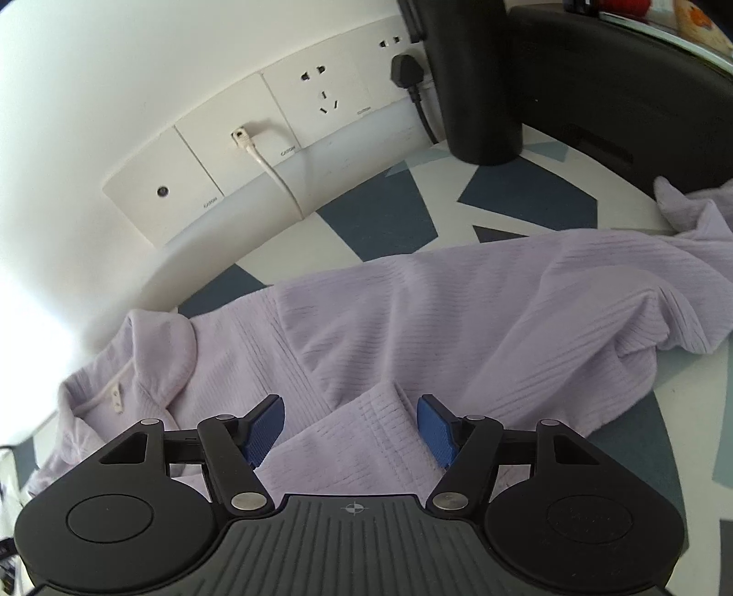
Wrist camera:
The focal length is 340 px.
1. How far does the camera sit from the surface at (70, 180)? In cm, please. Leave out the unit.
21.4
2. What distance is the surface at (228, 252) from the camera at? In cm, please. Leave out the unit.
34.0
3. Going by depth from the camera, is the surface at (191, 300) the nearer one relative to the surface at (457, 34)? (yes/no)
no
4. Estimate the camera's range to the surface at (584, 155). In cm, please. Leave out the unit.
26.7
